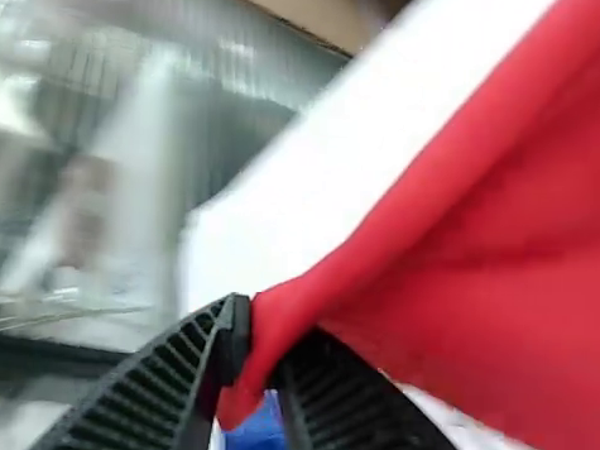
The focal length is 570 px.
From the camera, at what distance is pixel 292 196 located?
541 mm

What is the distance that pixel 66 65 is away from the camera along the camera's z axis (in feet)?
3.846

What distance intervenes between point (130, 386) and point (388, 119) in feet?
1.312

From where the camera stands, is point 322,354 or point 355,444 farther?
point 322,354

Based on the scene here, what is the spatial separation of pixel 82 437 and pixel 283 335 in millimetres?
43

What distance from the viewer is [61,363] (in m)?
0.664

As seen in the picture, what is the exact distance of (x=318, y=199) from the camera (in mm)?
506

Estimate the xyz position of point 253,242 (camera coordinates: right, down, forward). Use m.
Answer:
(-0.047, 0.017, 0.570)

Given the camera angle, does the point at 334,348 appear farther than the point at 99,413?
Yes

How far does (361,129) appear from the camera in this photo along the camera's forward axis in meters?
0.490

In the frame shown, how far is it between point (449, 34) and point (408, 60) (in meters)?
0.039

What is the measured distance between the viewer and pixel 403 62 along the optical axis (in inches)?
18.63

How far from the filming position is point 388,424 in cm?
9.1

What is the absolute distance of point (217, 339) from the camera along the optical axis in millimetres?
116

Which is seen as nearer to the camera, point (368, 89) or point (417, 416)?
point (417, 416)

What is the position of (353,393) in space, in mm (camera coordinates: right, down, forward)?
(9, 29, 98)

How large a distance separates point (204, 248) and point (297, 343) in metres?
0.544
